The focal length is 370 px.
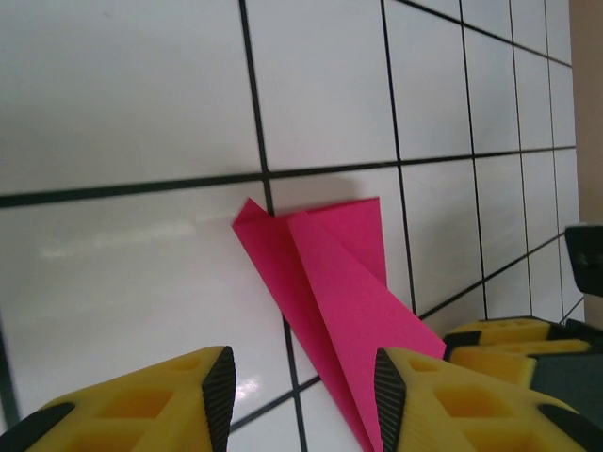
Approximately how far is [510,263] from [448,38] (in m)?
0.202

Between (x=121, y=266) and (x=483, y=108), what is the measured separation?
297mm

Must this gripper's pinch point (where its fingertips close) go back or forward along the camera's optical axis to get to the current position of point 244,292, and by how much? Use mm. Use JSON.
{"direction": "forward", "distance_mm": 62}

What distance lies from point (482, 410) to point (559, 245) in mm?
450

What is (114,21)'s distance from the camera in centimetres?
12.3

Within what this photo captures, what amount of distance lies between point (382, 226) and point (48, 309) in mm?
164

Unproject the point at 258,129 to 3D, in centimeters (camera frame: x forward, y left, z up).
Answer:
(16.0, 1.8, 4.3)

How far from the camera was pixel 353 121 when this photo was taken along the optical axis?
20.0 centimetres

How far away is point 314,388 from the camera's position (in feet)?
0.593

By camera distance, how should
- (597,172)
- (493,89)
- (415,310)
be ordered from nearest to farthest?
(415,310), (493,89), (597,172)

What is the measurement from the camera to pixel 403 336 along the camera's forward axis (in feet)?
0.533

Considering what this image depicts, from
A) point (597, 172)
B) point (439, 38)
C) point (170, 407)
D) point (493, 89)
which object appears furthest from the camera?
point (597, 172)

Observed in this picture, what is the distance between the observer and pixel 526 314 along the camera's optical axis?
0.362m

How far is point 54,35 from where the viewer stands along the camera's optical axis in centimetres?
11.2

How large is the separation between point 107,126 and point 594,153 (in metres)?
0.595

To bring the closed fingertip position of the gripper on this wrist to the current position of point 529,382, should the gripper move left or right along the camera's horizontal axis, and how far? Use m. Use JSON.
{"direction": "right", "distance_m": 0.104}

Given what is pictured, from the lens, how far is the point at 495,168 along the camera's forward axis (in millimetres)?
316

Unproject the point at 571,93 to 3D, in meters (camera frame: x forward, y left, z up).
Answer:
(0.467, -0.344, 0.170)

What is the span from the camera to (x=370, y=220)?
7.50 inches

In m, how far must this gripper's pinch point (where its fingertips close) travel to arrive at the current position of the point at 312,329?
0.079

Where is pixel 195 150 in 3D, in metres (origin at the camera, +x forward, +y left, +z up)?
(0.142, 0.040, 0.030)

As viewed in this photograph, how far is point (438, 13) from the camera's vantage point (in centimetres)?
25.8

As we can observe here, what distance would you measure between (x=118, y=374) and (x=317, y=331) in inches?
3.34

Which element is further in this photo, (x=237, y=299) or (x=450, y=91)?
(x=450, y=91)

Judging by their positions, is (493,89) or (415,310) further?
(493,89)

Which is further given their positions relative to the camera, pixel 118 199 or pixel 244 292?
pixel 244 292

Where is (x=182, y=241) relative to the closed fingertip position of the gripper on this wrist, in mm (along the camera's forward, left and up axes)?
(45, 45, 29)
